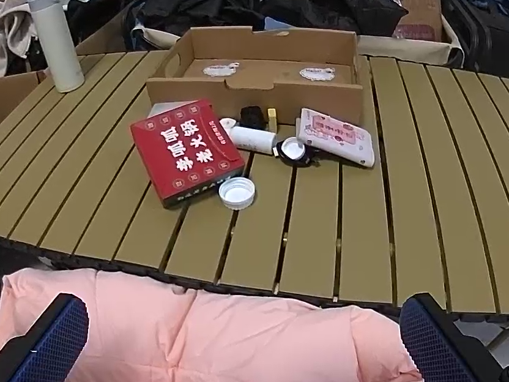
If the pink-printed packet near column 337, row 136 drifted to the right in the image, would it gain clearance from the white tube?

yes

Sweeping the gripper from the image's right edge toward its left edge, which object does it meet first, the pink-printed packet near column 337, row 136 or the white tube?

the pink-printed packet

